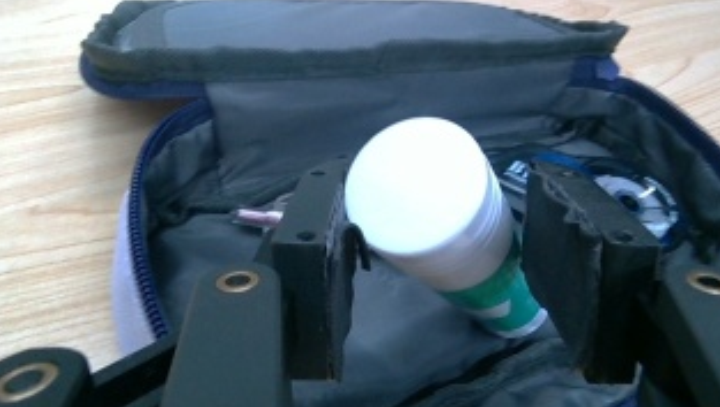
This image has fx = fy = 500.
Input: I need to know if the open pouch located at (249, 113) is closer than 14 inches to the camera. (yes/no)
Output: Yes.
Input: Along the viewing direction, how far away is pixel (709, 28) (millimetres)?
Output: Approximately 350 millimetres.
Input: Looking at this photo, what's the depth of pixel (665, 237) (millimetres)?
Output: Approximately 184 millimetres.
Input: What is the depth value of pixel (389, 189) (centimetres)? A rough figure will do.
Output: Approximately 9 centimetres.
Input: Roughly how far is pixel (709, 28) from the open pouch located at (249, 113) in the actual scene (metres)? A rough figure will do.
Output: Approximately 0.36 metres.
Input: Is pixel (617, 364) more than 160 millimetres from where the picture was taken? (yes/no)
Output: No.
